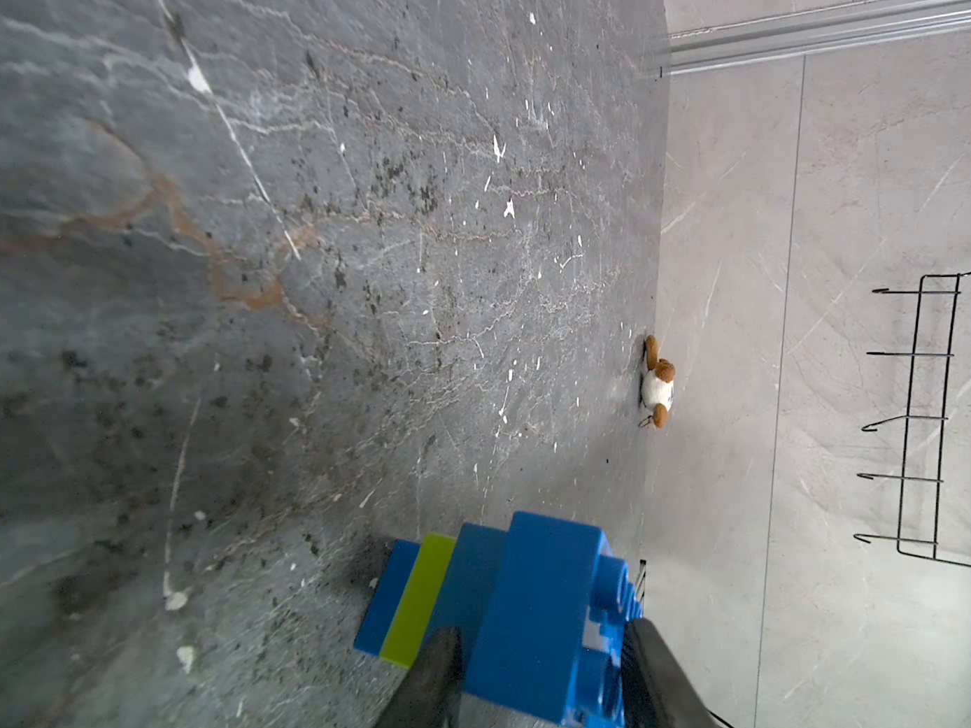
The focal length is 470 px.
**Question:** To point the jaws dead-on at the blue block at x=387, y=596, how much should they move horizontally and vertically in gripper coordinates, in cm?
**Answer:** left 4.7, then down 2.8

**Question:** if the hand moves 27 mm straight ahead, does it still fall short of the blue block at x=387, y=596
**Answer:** Yes.

